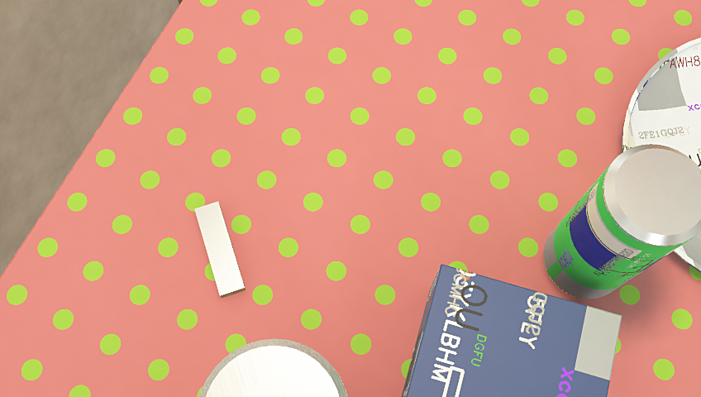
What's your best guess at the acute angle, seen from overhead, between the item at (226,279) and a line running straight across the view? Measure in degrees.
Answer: 71 degrees
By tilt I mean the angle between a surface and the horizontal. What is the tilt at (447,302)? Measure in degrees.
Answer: 0 degrees
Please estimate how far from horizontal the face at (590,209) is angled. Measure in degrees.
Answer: 90 degrees
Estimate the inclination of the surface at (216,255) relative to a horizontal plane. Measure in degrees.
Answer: 0 degrees
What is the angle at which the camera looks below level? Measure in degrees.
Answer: 71 degrees
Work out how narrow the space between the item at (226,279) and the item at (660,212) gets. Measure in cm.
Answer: 19.2 centimetres
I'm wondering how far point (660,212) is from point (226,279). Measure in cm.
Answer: 26.0 centimetres
